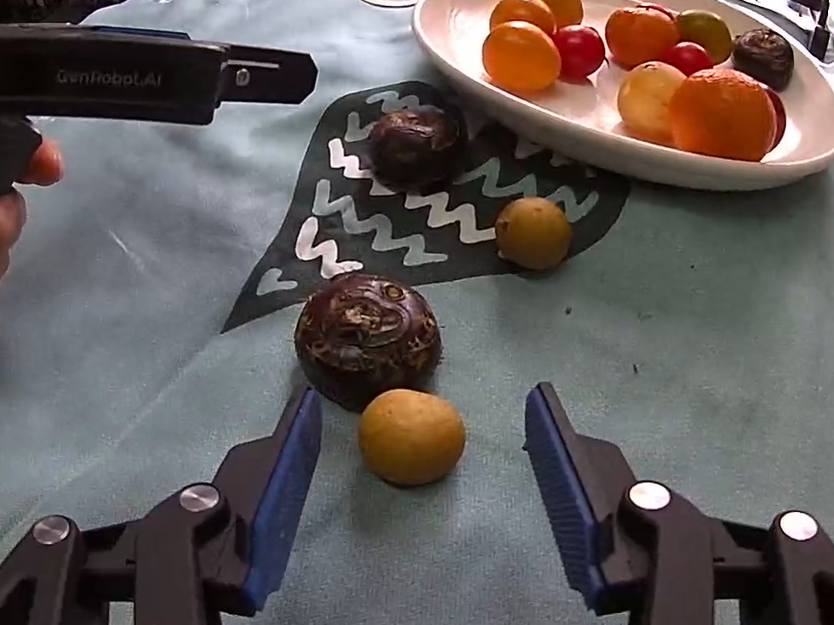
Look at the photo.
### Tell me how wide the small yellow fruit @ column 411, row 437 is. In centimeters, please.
3 centimeters

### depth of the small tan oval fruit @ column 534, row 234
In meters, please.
0.17 meters

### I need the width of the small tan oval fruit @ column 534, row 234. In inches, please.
1 inch

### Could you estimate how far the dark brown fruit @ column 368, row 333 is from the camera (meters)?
0.15 meters

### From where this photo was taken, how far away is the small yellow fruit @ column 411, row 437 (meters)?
0.12 meters

